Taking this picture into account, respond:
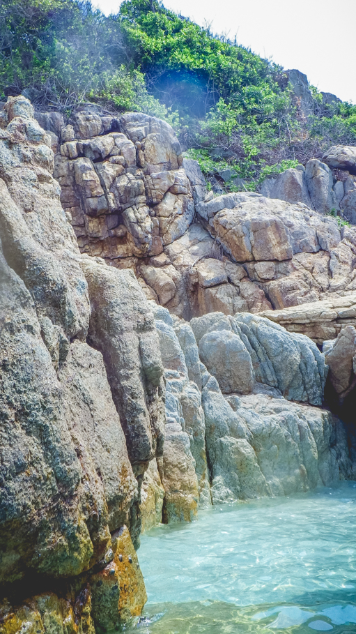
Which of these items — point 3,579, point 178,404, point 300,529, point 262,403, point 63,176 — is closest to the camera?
point 3,579

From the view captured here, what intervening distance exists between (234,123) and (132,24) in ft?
19.6

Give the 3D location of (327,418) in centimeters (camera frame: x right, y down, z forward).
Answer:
(306, 208, 1076)

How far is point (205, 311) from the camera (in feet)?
59.0

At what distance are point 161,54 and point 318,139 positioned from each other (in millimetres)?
7628

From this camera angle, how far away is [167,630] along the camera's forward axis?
3862 millimetres

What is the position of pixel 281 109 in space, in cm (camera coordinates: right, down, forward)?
(465, -926, 2368)

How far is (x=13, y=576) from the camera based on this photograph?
3.08m

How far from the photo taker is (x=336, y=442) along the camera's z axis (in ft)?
35.8

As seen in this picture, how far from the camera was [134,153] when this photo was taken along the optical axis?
743 inches

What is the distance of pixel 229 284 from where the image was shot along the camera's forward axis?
1792 centimetres

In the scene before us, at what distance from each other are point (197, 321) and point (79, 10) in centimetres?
1638

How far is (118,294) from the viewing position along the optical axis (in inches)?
198

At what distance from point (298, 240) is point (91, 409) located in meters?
15.3

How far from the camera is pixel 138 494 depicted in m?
4.81

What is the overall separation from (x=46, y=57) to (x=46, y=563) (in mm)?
21175

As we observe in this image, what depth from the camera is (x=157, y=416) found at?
212 inches

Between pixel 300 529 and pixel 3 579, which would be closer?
pixel 3 579

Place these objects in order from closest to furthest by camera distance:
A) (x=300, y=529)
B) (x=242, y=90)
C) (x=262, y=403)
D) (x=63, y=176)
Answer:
(x=300, y=529), (x=262, y=403), (x=63, y=176), (x=242, y=90)

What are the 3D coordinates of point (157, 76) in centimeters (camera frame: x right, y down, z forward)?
(-86, -1036, 2306)

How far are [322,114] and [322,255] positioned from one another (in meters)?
10.1

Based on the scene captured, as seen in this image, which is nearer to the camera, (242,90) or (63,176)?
(63,176)

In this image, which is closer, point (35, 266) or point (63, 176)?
point (35, 266)
